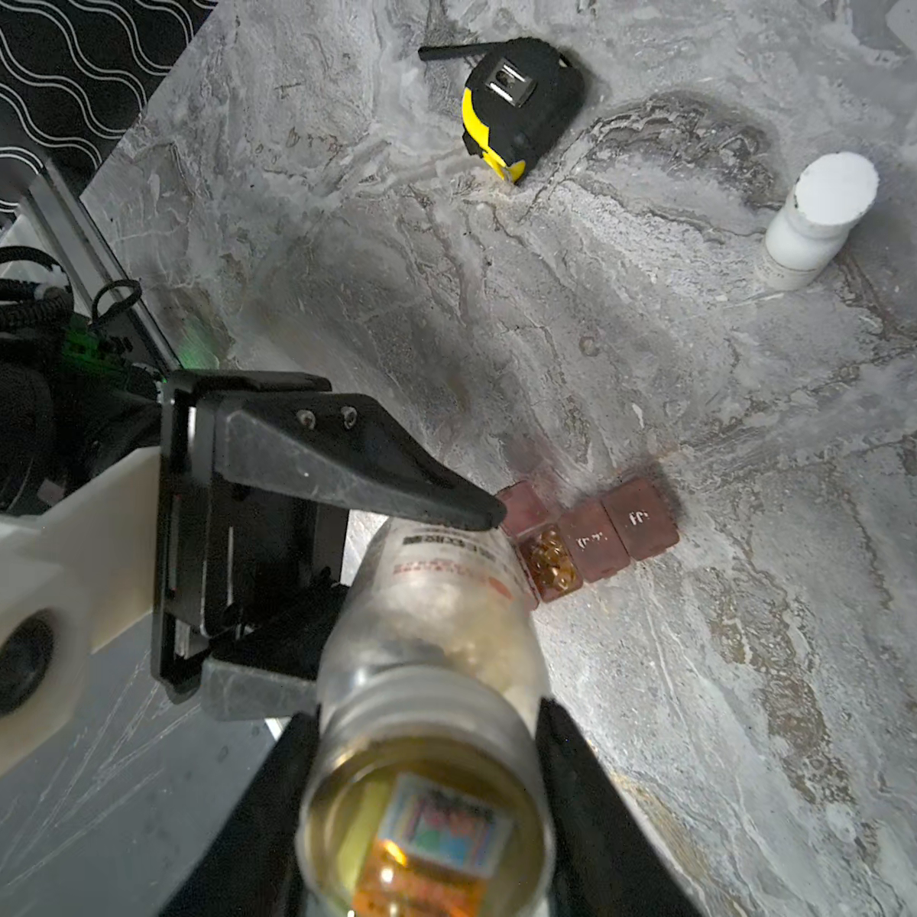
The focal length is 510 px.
The width of the small white bottle located at (835,189) is 3.4cm.
Of the small white bottle located at (835,189) and the yellow-black tape measure, the one nearer the lens is the small white bottle.
